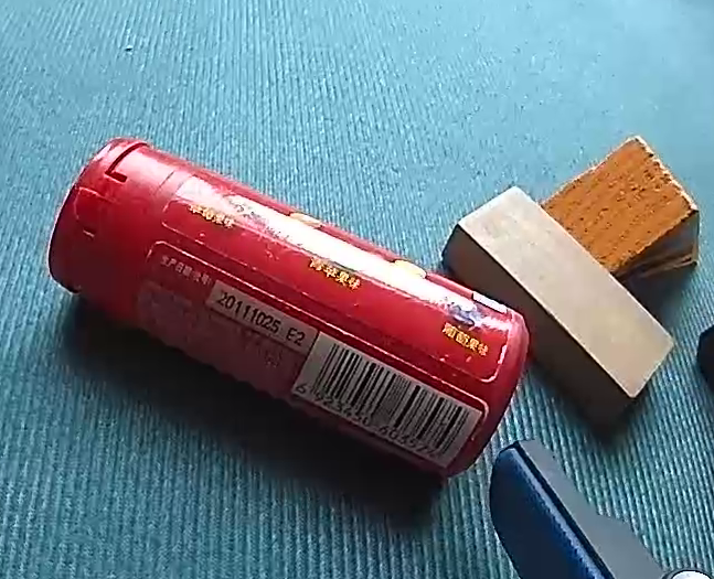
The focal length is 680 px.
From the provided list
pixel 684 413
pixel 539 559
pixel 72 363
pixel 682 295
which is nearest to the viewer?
pixel 539 559

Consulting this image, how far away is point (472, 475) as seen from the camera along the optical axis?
0.135 meters

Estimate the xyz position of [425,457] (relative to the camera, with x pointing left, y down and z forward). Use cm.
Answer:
(-1.3, 3.0, 11.9)

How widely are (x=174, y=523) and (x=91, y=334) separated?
0.044 metres

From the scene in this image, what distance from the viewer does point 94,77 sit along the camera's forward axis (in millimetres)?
181

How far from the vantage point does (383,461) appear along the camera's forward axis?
0.434 ft

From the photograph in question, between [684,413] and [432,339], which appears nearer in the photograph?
[432,339]

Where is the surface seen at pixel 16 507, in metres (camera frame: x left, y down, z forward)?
(0.059, 0.040, 0.106)

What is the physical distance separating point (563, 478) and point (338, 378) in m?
0.042

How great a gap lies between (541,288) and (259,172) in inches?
3.01

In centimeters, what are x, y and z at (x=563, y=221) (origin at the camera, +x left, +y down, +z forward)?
(-5.7, -1.8, 18.0)

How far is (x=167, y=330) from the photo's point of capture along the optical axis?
4.77 inches

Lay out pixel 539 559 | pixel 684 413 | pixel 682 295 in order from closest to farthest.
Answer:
pixel 539 559 → pixel 684 413 → pixel 682 295

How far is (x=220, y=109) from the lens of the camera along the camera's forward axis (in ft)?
0.605

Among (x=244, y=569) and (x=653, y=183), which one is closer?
(x=244, y=569)

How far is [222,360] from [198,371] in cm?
1.4

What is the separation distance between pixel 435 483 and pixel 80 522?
0.068 m

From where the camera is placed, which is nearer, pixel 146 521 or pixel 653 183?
pixel 146 521

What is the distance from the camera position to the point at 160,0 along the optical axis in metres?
0.215

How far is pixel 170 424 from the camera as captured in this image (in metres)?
0.125

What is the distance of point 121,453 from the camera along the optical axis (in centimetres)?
11.8

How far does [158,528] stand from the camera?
11.2 cm

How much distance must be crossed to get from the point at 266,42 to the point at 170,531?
0.159 metres
